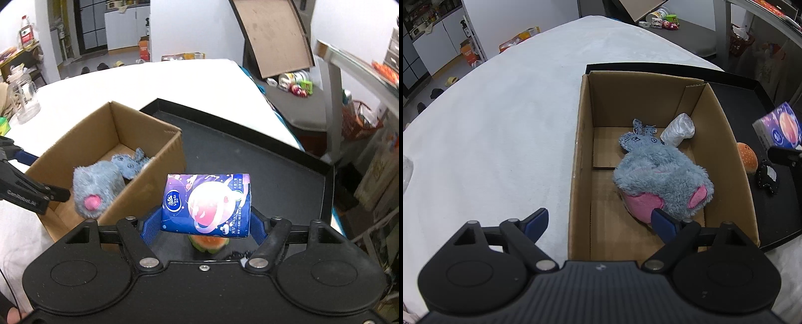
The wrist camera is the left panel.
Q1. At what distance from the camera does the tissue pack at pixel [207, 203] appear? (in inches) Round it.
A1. 5 inches

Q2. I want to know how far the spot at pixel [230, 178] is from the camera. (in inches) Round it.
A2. 5 inches

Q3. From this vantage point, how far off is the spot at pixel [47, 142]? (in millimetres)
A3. 347 millimetres

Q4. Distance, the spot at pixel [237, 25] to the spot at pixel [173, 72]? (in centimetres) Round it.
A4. 122 centimetres

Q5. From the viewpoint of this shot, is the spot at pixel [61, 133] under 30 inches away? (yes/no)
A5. Yes

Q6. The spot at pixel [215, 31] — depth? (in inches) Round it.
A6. 52 inches

